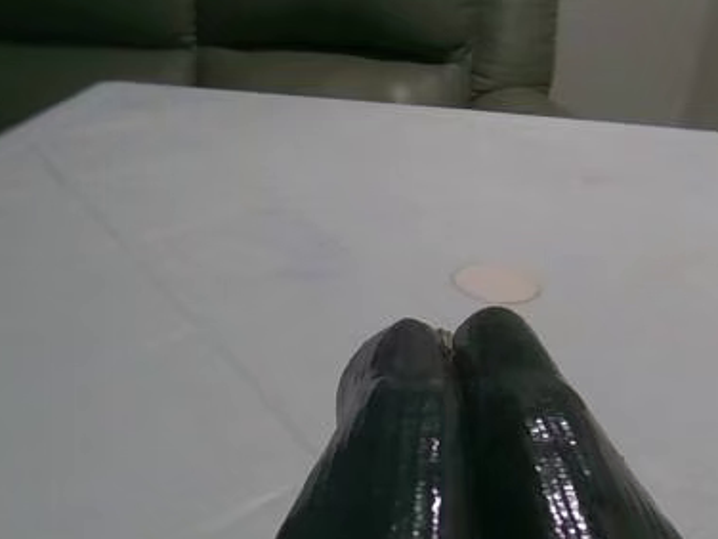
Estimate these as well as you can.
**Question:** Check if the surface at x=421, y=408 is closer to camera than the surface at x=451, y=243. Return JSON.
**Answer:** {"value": true}

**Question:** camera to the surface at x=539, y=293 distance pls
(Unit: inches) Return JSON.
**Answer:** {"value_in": 16.6}

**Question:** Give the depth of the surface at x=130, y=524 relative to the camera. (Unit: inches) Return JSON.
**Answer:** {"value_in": 9.8}

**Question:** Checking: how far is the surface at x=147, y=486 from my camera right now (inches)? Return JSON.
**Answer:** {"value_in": 10.4}

